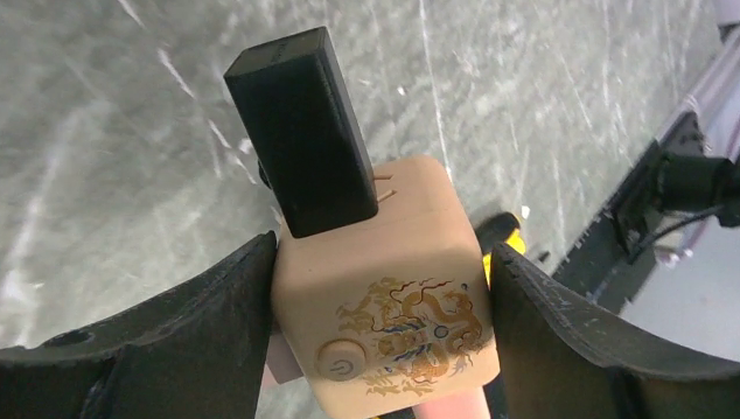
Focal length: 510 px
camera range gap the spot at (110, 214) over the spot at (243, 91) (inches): 4.9
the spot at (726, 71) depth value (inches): 24.4
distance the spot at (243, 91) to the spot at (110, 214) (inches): 6.2
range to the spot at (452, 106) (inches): 14.1
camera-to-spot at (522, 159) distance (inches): 16.1
